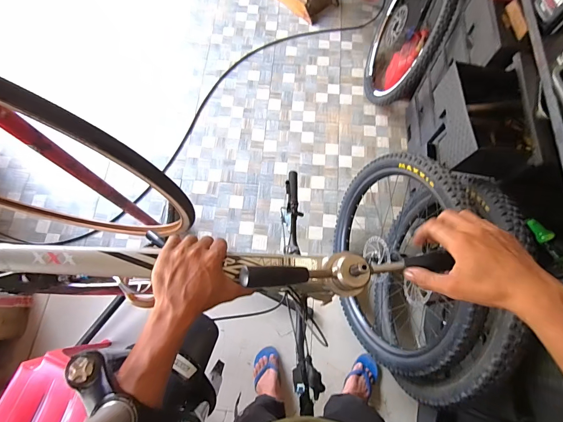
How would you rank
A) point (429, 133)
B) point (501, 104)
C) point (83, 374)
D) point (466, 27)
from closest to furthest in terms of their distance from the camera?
1. point (83, 374)
2. point (501, 104)
3. point (466, 27)
4. point (429, 133)

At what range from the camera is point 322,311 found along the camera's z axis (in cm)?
137.9

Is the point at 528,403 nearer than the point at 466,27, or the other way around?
the point at 528,403

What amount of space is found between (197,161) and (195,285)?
130.8 cm

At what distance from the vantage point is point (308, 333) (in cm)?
138.5

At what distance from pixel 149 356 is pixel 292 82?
169.6 cm

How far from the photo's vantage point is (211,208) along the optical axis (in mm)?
1565

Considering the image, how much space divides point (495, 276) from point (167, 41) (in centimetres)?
217.9

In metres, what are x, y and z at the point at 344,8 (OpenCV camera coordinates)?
(0.396, -1.263, 1.986)

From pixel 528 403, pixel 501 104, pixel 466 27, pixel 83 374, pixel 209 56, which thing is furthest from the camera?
pixel 209 56

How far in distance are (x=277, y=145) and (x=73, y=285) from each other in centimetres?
120.3

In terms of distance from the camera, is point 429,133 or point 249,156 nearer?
point 429,133

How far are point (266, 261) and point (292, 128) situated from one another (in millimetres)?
1347

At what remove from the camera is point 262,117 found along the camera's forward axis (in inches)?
68.47

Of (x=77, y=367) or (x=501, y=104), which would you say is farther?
(x=501, y=104)

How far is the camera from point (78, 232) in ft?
5.056

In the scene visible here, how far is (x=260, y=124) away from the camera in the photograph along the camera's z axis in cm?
172.7

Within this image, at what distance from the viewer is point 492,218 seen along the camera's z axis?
848mm

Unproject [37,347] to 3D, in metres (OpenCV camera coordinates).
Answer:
(-1.051, 0.586, 1.383)

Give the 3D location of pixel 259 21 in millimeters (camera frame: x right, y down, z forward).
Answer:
(-132, -1169, 1960)

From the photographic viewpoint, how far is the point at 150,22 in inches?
79.47

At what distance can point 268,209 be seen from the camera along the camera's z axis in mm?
1567

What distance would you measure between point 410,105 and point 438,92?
28.01 inches
